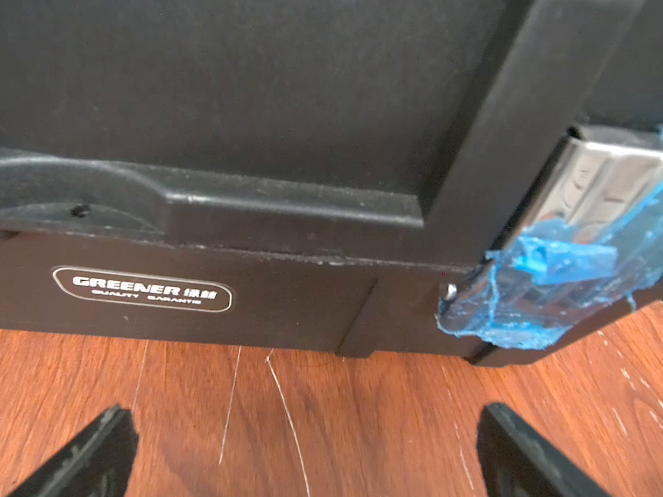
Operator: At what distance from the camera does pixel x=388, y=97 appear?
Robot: Approximately 0.074 m
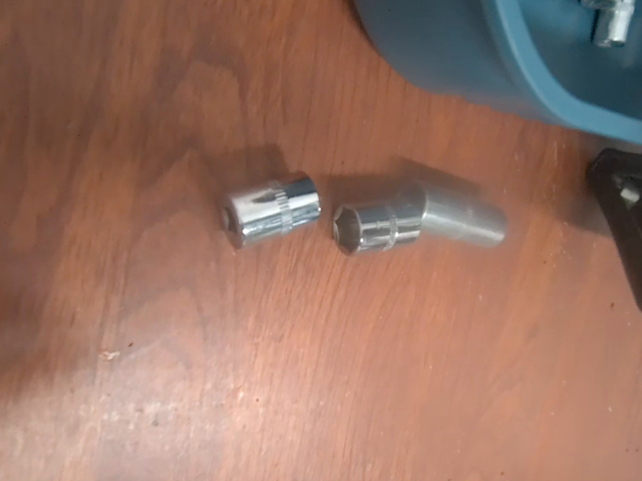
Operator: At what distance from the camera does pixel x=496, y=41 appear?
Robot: Approximately 0.100 m
